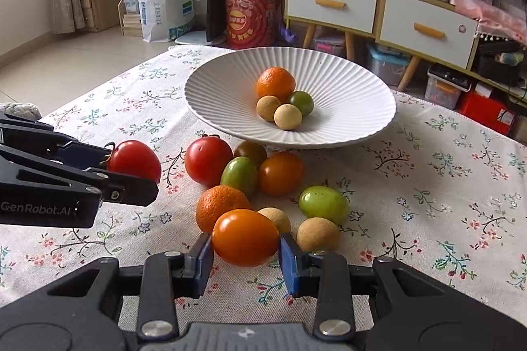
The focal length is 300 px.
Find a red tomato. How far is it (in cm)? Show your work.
Position in the image: (208, 155)
Endpoints: (195, 181), (217, 137)
Size in pixels = √((217 - 195)² + (181 - 137)²) = 49 px
Real size ≈ 3.7 cm
Distance = focal length · real size / size in pixels = 300 · 3.7 / 49 = 22.7 cm
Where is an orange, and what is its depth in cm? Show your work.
Position in the image: (217, 201)
Endpoints: (195, 220), (241, 191)
Size in pixels = √((241 - 195)² + (220 - 191)²) = 54 px
Real size ≈ 3.4 cm
Distance = focal length · real size / size in pixels = 300 · 3.4 / 54 = 18.9 cm
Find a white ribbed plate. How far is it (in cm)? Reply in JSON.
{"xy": [354, 102], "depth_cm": 28.7}
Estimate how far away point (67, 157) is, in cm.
17.4
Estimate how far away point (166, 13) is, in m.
1.352
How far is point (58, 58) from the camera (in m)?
1.477
